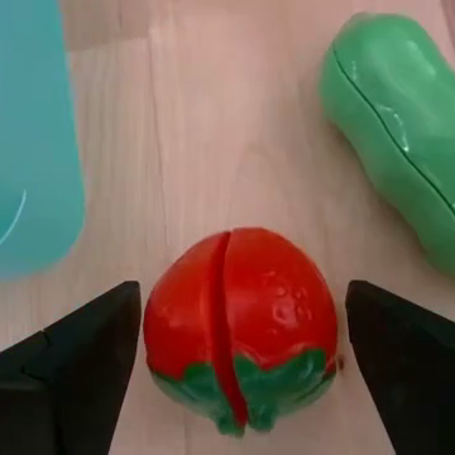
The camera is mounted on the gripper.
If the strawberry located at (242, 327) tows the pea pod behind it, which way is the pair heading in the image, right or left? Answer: left
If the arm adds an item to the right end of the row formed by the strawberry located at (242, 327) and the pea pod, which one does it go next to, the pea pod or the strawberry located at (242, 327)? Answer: the pea pod
